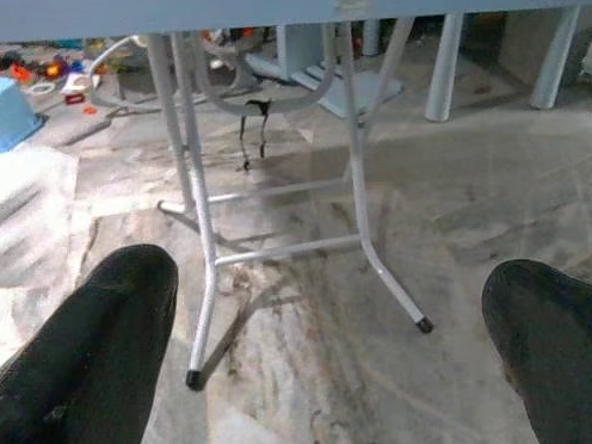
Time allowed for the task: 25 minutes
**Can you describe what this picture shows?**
A view under a table with white metal legs and black foot caps, with colourful clutter on the floor behind it and two dark gripper fingers in the foreground.

**What is the distance between the camera and pixel (59, 387)? [centimetres] Tell me briefly.**
5.9 centimetres, roughly.

**As seen in the photo, which lies farther from the camera: pixel (374, 246) or pixel (264, 402)? Answer in a sentence.**
Pixel (374, 246) is further.

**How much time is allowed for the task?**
25 minutes

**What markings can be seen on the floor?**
The floor has uneven brownish and grey streaks and blotches.

**In this picture, how far from the camera is pixel (24, 281)? [centimetres] Answer in a sentence.**
It's roughly 113.7 centimetres from the lens.

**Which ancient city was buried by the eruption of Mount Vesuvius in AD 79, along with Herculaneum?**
Pompeii was buried by that eruption.

**From this vantage point, how far off is the table legs at (210, 267)? [centimetres] Answer in a sentence.**
Its depth is about 97.0 centimetres.

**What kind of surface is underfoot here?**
A pale, stained floor

